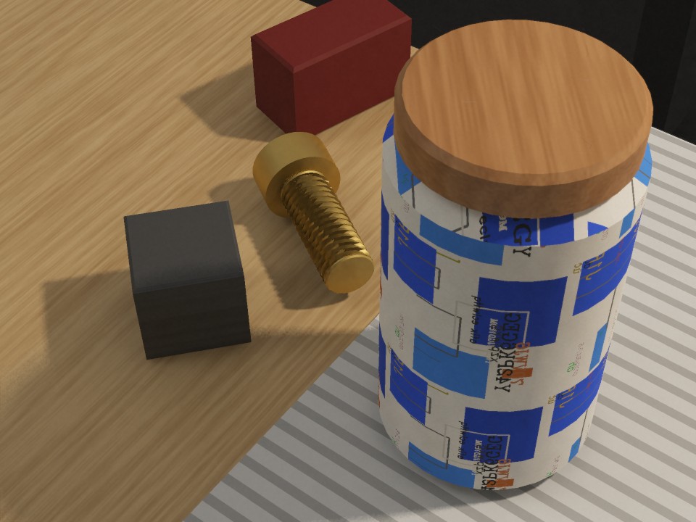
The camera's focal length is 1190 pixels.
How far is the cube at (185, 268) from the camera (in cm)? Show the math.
True size ≈ 5.1 cm
Edges: (176, 208), (198, 350)
Size in the image = √((198 − 176)² + (350 − 208)²) = 144 px
Depth = focal length × true size ÷ size in the image = 1190 × 5.1 ÷ 144 = 42.1 cm
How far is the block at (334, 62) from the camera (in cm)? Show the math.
True size ≈ 7.2 cm
Edges: (256, 96), (411, 29)
Size in the image = √((411 − 256)² + (96 − 29)²) = 169 px
Depth = focal length × true size ÷ size in the image = 1190 × 7.2 ÷ 169 = 50.7 cm
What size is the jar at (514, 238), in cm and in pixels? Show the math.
True size ≈ 14.6 cm
Edges: (509, 488), (520, 19)
Size in the image = √((520 − 509)² + (488 − 19)²) = 469 px
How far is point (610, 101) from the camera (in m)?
0.303
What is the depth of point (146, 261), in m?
0.406
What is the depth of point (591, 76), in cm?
31.0
